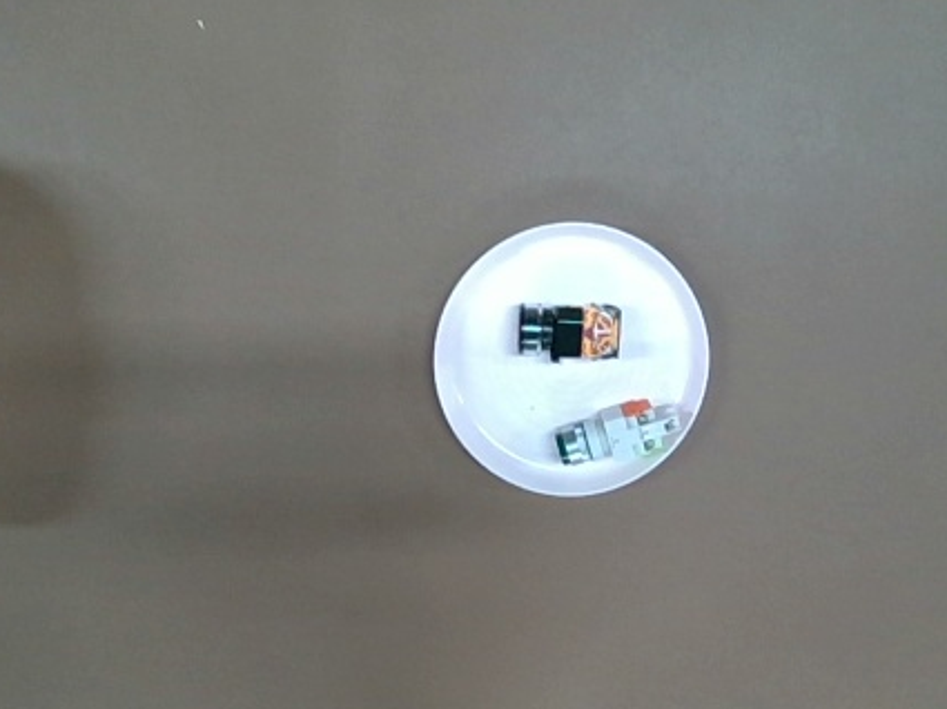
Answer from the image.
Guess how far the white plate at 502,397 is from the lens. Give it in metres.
0.603m
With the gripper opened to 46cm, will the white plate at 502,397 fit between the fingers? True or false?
True
